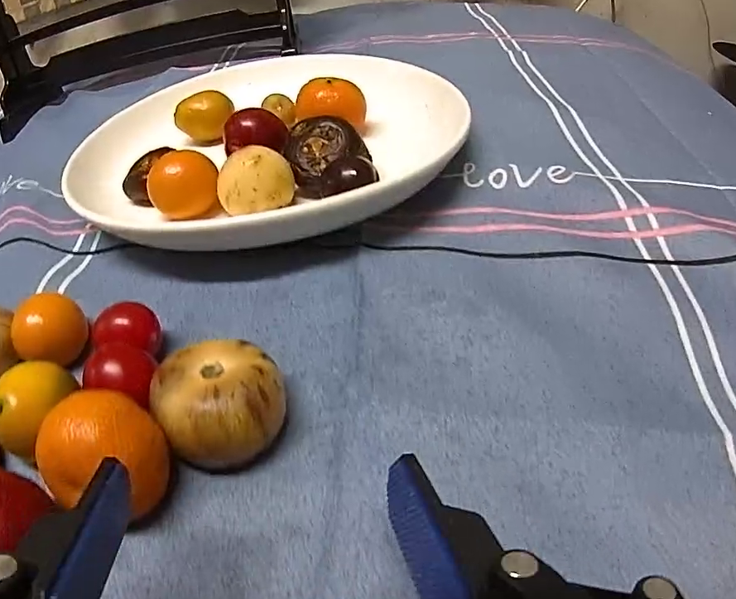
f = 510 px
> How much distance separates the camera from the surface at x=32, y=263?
25.3 centimetres
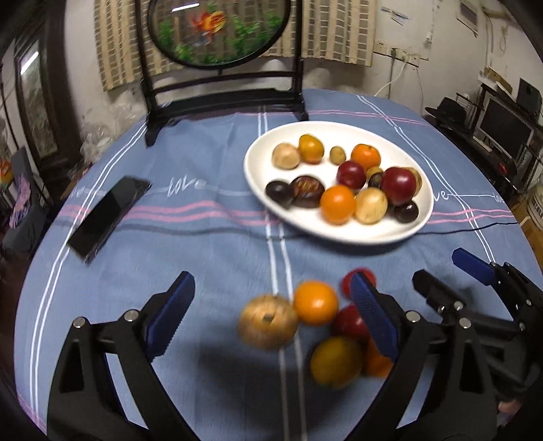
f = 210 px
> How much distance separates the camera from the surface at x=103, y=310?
14.6 centimetres
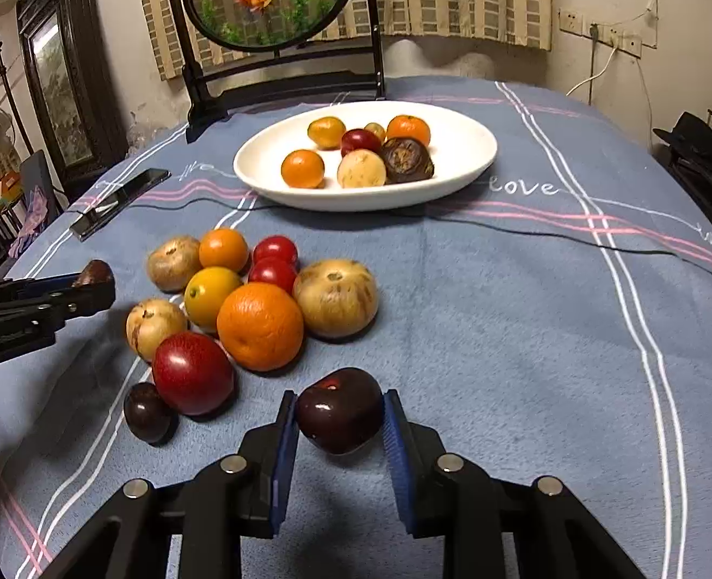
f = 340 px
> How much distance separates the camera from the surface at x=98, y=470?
12.5 centimetres
